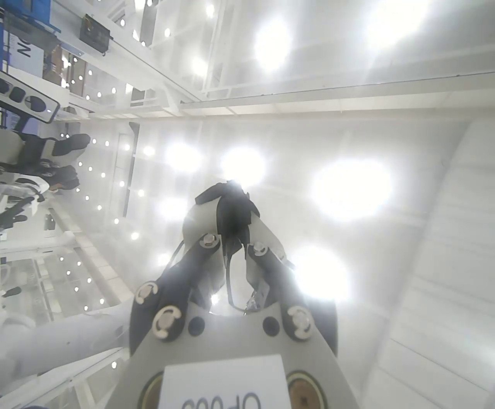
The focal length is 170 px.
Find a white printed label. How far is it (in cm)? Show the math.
Position in the image: (255, 382)
Opposite edges: (163, 381), (286, 381)
Span in pixels = 286 - 163 = 123 px
Physical span ~ 3.5 cm
Distance from the camera = focal length * physical span / span in pixels = 170 * 3.5 / 123 = 4.8 cm
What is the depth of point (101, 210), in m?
6.323
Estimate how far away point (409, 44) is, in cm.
309.7
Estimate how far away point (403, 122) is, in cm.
337.8
